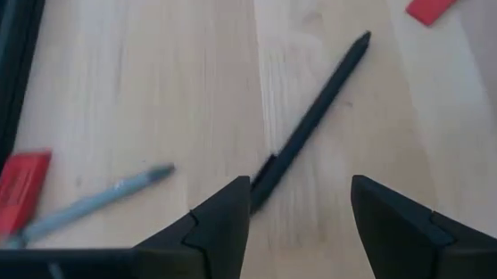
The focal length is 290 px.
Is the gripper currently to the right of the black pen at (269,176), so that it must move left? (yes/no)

yes

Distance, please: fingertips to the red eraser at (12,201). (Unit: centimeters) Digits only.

15.8

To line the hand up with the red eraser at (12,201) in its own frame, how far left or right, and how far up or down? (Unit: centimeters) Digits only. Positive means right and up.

-15.2, -2.8

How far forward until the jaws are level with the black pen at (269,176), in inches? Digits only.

1.8

